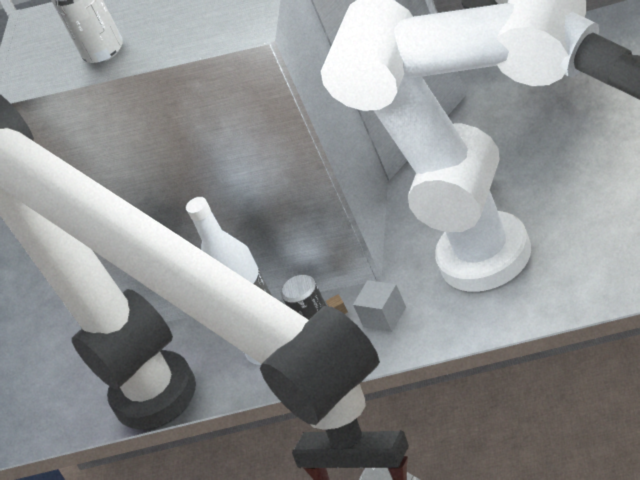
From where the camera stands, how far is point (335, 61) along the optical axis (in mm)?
2783

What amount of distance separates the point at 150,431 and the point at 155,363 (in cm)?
10.5

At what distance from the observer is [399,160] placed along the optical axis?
328.0 cm

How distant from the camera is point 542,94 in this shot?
3.304m

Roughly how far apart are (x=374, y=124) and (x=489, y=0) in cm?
27.3

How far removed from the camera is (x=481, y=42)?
2799mm

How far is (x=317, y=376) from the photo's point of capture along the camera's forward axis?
249.0 cm

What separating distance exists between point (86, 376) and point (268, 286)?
12.52 inches

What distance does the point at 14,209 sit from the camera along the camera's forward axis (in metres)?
2.871

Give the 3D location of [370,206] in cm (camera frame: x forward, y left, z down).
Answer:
(314.2, -7.7, -5.1)

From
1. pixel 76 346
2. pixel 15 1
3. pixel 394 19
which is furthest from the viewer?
pixel 15 1

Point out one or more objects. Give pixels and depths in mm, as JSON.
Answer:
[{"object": "cube", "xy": [379, 305], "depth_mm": 3009}]

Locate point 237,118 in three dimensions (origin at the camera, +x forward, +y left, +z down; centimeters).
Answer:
(291.4, 11.7, -17.2)

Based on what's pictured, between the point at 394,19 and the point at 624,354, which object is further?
the point at 624,354

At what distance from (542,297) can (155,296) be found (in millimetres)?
608

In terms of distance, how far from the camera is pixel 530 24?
276.9cm

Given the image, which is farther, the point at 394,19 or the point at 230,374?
the point at 230,374

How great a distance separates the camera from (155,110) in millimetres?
2914
